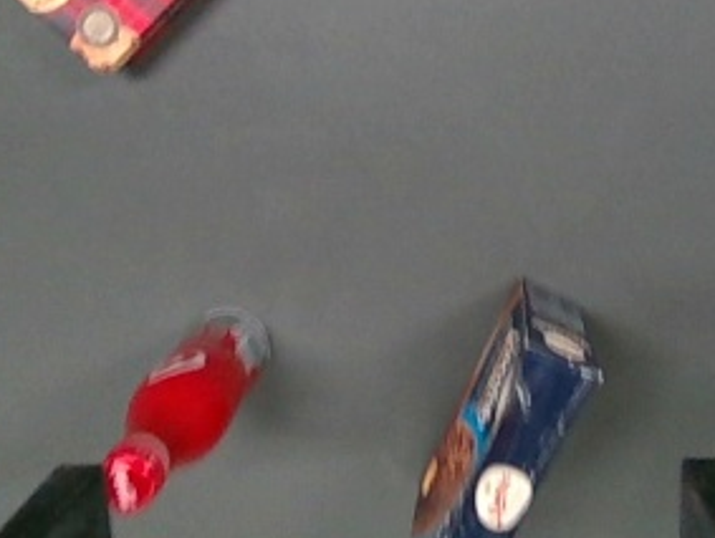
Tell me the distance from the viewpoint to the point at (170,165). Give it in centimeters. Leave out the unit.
60

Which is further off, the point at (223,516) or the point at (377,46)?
point at (223,516)

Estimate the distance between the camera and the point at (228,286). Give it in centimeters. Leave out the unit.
62

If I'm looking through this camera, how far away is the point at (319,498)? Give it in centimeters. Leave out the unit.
66

